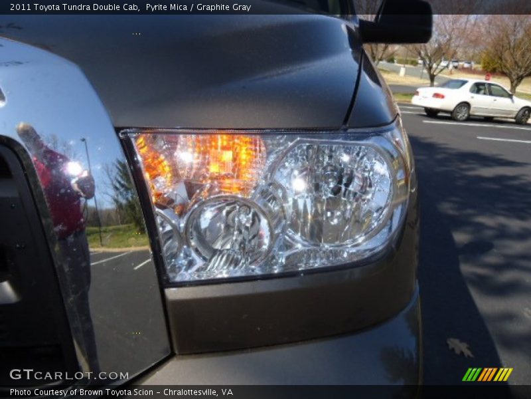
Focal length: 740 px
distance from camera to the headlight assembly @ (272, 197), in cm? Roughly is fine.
128 centimetres.
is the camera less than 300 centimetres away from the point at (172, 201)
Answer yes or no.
Yes.
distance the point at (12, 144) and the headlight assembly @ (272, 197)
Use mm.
433 millimetres.
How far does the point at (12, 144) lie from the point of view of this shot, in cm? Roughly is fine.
118 centimetres.
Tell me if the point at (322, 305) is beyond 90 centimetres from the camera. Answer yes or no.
Yes.
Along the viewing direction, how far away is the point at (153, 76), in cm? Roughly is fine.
126 centimetres.
